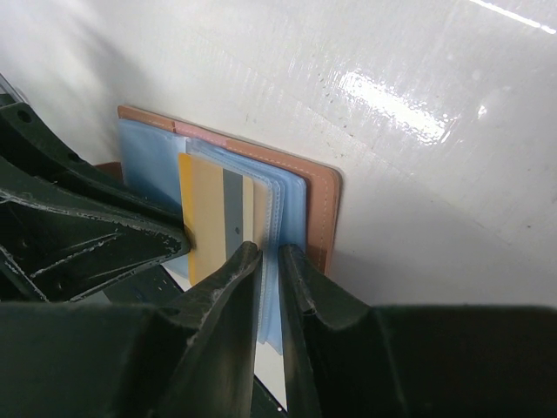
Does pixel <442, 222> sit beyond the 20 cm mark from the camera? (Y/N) N.
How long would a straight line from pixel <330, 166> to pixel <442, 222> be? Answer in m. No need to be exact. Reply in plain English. A straight line from pixel <330, 166> to pixel <442, 222> would be 0.04 m long.
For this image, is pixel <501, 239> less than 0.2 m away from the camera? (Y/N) Y.
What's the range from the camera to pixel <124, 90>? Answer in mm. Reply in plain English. The camera is separated from pixel <124, 90> by 209 mm.
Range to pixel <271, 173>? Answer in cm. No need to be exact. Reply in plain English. Along the camera's viewing axis, pixel <271, 173> is 14 cm out.
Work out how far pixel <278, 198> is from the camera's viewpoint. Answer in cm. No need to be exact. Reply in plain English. The z-distance from the camera to pixel <278, 198> is 14 cm.
